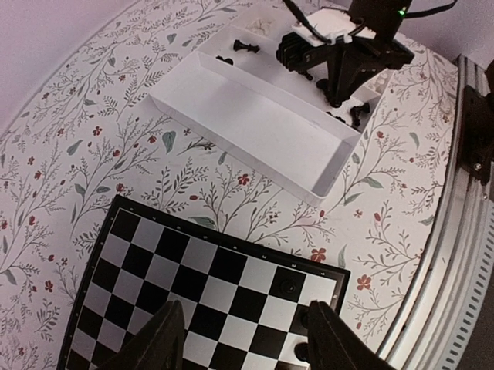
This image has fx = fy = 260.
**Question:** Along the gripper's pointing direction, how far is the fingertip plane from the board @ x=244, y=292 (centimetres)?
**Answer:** Approximately 11.4 cm.

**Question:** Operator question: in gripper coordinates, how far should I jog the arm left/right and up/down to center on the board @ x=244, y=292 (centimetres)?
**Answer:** The gripper should go 0.1 cm left and 12.0 cm down.

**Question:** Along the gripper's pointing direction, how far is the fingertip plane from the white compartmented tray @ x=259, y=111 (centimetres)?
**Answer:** Approximately 28.9 cm.

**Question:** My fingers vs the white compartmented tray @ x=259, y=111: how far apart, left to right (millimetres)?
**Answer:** Around 19 mm right.

